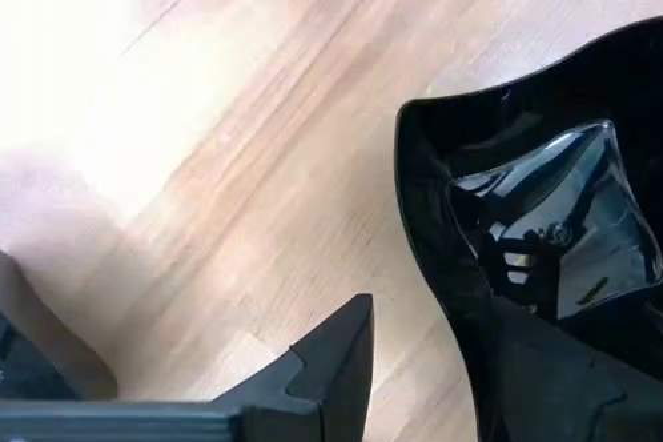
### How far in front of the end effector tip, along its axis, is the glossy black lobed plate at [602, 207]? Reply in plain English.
For the fingertips to be even with the glossy black lobed plate at [602, 207], the arm must advance 0.9 inches.

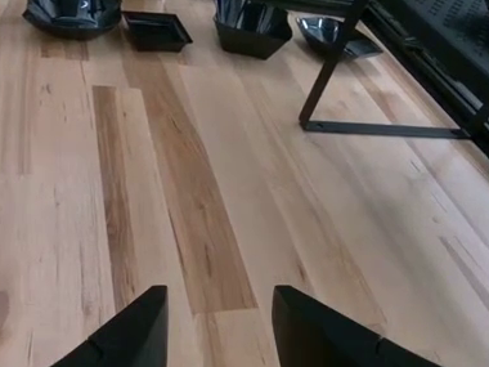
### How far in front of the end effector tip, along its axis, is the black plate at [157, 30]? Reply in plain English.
For the fingertips to be even with the black plate at [157, 30], the arm must advance 15.3 inches.

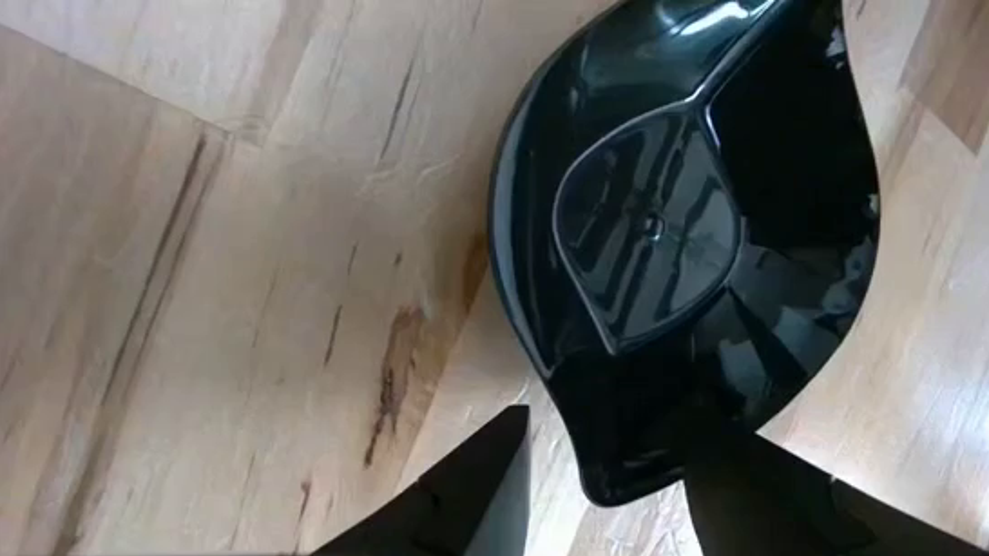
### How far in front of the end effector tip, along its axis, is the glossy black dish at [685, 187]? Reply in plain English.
For the fingertips to be even with the glossy black dish at [685, 187], the arm must advance 0.7 inches.

